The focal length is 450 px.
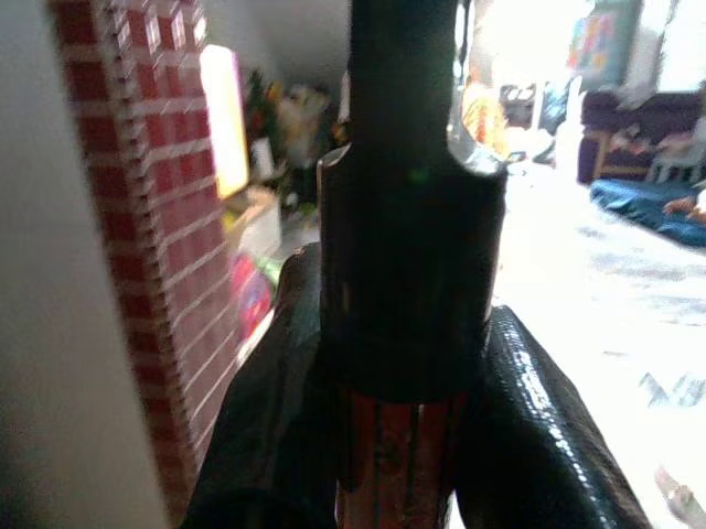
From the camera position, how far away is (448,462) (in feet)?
0.216

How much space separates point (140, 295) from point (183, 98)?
9.53 inches

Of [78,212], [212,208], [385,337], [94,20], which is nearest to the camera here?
[385,337]

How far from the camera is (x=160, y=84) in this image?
0.492m

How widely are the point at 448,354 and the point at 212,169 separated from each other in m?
0.619

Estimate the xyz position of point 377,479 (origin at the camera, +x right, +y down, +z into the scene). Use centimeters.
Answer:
(0.3, 3.3, 6.7)

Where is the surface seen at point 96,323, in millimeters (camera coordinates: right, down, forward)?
(-324, 75, 563)

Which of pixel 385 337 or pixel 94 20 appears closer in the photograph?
pixel 385 337

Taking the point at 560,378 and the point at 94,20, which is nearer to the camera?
the point at 560,378

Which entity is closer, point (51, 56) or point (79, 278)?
point (51, 56)

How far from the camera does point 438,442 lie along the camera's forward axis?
0.064 m

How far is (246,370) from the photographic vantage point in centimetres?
6.2

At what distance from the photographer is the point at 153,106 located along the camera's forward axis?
48.5 cm

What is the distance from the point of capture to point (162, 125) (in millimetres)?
504

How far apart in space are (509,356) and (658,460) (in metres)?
1.308

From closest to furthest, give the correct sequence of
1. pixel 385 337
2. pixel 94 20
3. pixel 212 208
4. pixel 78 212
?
pixel 385 337, pixel 94 20, pixel 78 212, pixel 212 208

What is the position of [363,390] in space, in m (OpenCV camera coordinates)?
(0.001, 0.017, 0.061)

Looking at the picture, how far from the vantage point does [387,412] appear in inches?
2.40

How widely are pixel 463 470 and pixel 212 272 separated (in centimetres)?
61.3

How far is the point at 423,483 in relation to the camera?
0.067m

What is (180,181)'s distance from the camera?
0.546 meters

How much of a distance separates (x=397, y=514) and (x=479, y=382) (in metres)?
0.027

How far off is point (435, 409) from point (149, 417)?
64.6cm
